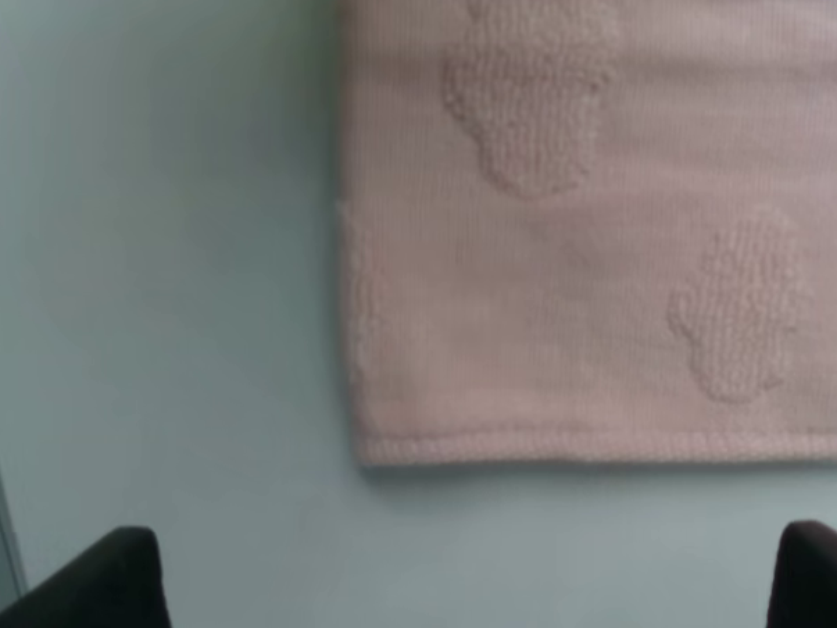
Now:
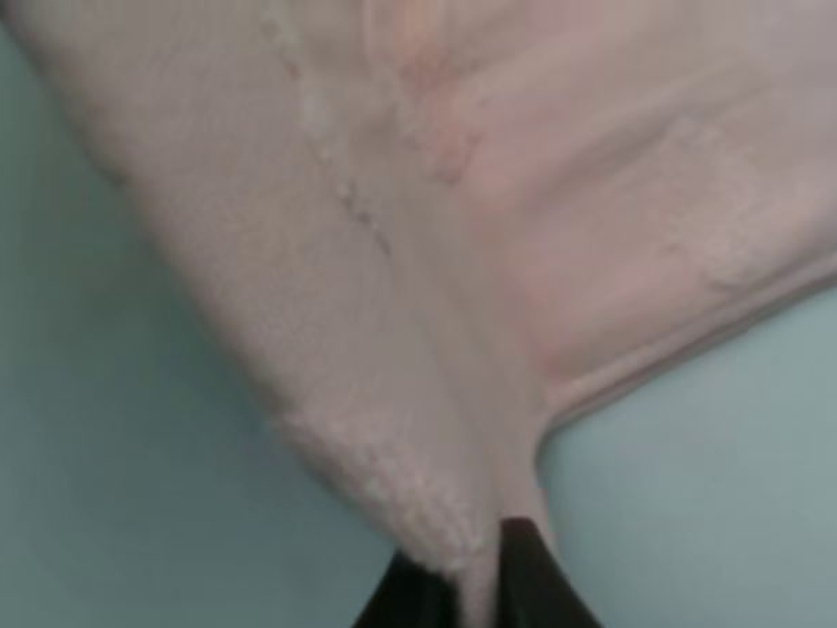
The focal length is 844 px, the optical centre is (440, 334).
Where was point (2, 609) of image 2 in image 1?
[324, 527]
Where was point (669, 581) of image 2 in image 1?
out of view
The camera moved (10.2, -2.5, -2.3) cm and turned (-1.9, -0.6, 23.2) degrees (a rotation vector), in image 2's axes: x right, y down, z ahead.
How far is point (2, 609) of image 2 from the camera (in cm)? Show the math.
Match in image 1: (324, 527)
Lens distortion: small
Without the rotation = (324, 527) rotated by (1.9, 0.6, -23.2) degrees = (413, 526)
Shift in x = 413 - 2 = 411 px
Pixels from centre = 413 - 440 = -27 px
Depth = (focal length × move right - pixels from centre × move ahead) / shift = (844 × 10.2 - (-27) × (-2.3)) / 411 = (8608.8 - 62.1) / 411 = 8546.7 / 411 = 20.8 cm
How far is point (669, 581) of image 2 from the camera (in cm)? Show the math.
Match in image 1: out of view, so can't triangulate
Depth by eye ≈ 21.2 cm
